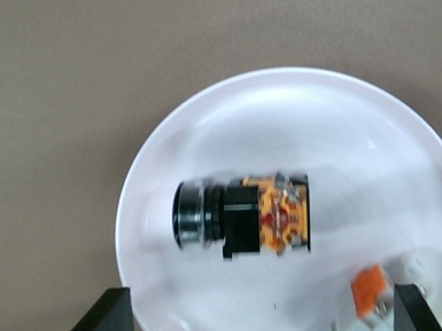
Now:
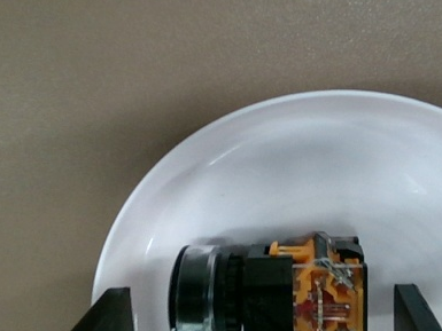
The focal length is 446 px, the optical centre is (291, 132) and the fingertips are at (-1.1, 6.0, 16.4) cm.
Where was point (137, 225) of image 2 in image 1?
[146, 170]
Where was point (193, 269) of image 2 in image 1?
[189, 197]
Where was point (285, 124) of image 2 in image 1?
[253, 93]
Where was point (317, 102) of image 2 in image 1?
[276, 77]
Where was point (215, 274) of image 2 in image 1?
[204, 200]
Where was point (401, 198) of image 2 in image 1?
[338, 146]
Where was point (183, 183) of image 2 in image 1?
[178, 139]
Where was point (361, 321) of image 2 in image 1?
[305, 226]
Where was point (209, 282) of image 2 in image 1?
[200, 205]
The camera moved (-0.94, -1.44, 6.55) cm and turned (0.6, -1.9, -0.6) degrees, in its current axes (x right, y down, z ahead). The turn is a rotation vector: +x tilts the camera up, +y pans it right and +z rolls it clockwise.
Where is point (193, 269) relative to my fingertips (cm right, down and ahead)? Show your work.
In image 1: (189, 197)
Lens distortion: small
Corrected for the turn = (189, 197) rotated by (-0.6, 1.9, 0.6) degrees = (204, 200)
Disparity in y = 200 − 269 = -69 px
Pixels from centre = 200 − 132 = 68 px
Depth = (focal length × move down − pixels from centre × move ahead) / disparity = (446 × (-1.44) − 68 × 6.55) / (-69) = (-642.24 − 445.4) / (-69) = -1087.64 / (-69) = 15.8 cm
Right of the camera = (x − centre x) × depth / focal length = (193 − 291) × 15.8 / 446 = -3.5 cm
Down from the camera = (y − centre y) × depth / focal length = (269 − 132) × 15.8 / 446 = 4.9 cm
Offset = (right, down, depth) − fingertips = (-3.5, 4.9, 15.8) − (-1.1, 6.0, 16.4) = (-2.4, -1.1, -0.6) cm
Is that point where the fingertips would close? maybe
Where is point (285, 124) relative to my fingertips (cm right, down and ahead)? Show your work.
In image 1: (253, 93)
Lens distortion: small
Corrected for the turn = (253, 93) rotated by (-0.6, 1.9, 0.6) degrees = (268, 97)
Disparity in y = 97 − 124 = -27 px
Pixels from centre = 97 − 132 = -35 px
Depth = (focal length × move down − pixels from centre × move ahead) / disparity = (446 × (-1.44) − (-35) × 6.55) / (-27) = (-642.24 − (-229.25)) / (-27) = -412.99 / (-27) = 15.3 cm
Right of the camera = (x − centre x) × depth / focal length = (285 − 291) × 15.3 / 446 = -0.2 cm
Down from the camera = (y − centre y) × depth / focal length = (124 − 132) × 15.3 / 446 = -0.3 cm
Offset = (right, down, depth) − fingertips = (-0.2, -0.3, 15.3) − (-1.1, 6.0, 16.4) = (0.9, -6.3, -1.1) cm
Is that point where the fingertips would close? no
